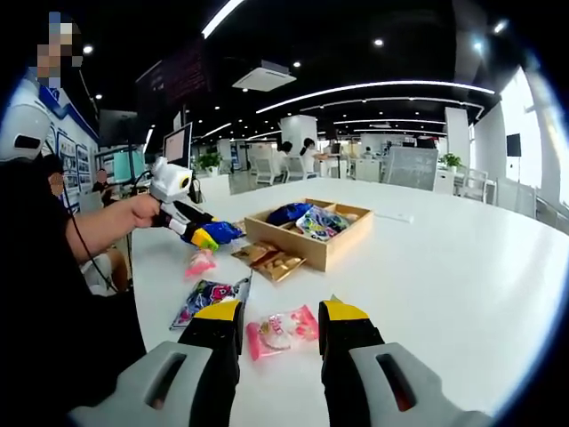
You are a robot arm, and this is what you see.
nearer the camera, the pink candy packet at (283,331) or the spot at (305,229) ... the pink candy packet at (283,331)
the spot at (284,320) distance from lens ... 0.5 ft
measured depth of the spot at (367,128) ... 16.3 ft
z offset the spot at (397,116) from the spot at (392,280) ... 14.0 ft
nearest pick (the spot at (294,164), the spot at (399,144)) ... the spot at (294,164)
